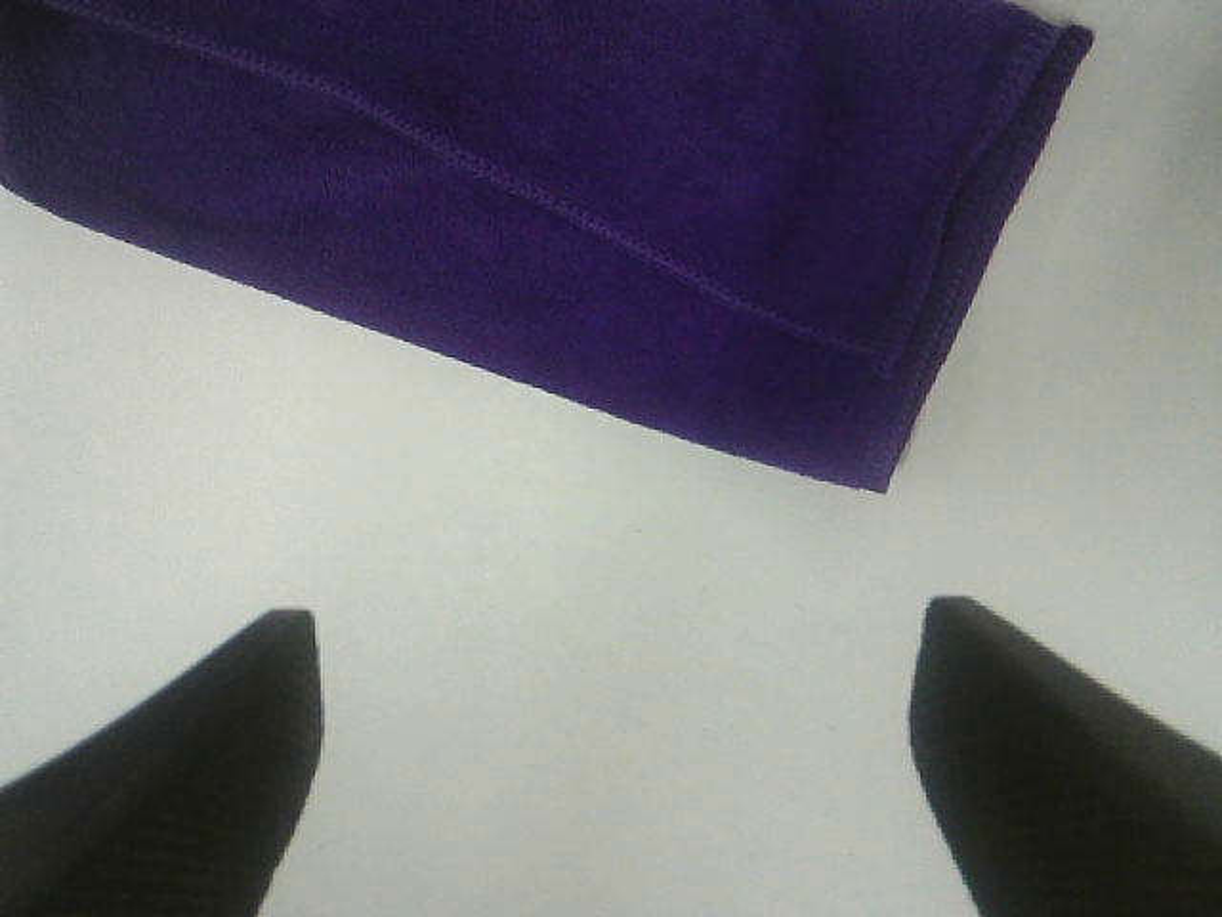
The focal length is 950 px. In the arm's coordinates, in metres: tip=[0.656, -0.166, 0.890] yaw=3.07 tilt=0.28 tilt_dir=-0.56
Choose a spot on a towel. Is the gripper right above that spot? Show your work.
Towel: pixel (575, 213)
Where the gripper would land: (733, 424)
Gap right in the image ≈ -0.042 m
Gap up in the image ≈ 0.055 m
Image right, in the arm's axes = (cos(yaw), sin(yaw)) = (cos(3.07), sin(3.07)) = (-0.997, 0.072)
Image up, in the arm's axes = (-sin(yaw), cos(yaw)) = (-0.072, -0.997)
Move = gap right · image right + gap up · image up = -0.042 · (-0.997, 0.072) + 0.055 · (-0.072, -0.997) = (0.038, -0.058) m
New position = tip + move = (0.656, -0.166) + (0.038, -0.058) = (0.694, -0.224) m
Length of the move = √(0.038² + (-0.058)²) = 0.069 m
Lined up (within 0.02 m)? 0.069 ≥ 0.02, so no
